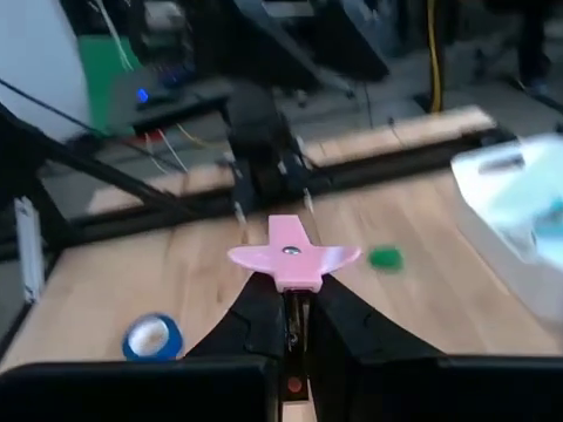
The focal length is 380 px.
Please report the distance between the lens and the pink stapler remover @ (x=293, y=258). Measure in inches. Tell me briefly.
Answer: 3.7 in from the camera.
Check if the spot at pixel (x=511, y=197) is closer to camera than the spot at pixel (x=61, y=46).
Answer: Yes.
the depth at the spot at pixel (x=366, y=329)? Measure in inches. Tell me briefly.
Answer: Maybe 2.6 in.
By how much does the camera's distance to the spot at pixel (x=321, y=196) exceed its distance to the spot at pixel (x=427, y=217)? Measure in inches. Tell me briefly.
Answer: Estimated 3.5 in.
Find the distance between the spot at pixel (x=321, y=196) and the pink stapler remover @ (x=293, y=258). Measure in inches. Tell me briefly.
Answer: About 20.5 in apart.
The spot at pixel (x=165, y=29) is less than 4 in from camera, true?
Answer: No.
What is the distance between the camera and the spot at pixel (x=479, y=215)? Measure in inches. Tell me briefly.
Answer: Roughly 16.8 in.
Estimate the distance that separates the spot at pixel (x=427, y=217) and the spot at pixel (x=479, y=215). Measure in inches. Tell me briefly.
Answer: Roughly 3.9 in in a straight line.
